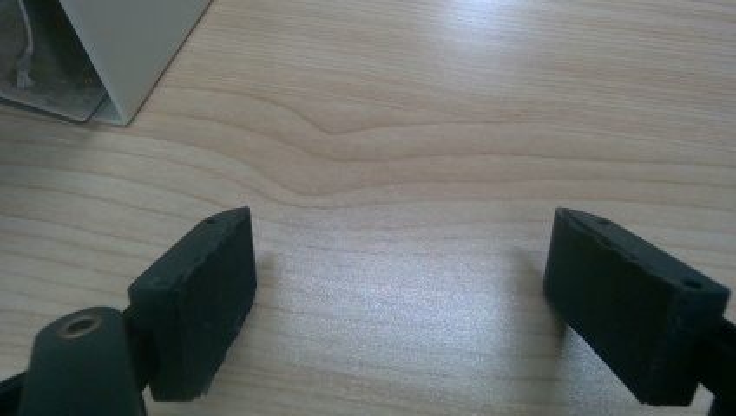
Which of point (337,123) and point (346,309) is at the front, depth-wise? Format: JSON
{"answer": "point (346,309)"}
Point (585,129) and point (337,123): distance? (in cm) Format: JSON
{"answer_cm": 8.6}
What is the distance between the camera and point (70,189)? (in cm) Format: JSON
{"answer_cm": 11.8}
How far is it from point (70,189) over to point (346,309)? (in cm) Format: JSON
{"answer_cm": 9.6}
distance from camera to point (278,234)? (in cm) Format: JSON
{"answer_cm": 11.1}
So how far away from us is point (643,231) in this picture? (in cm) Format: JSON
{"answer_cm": 11.2}
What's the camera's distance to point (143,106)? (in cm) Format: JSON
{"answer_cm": 13.5}
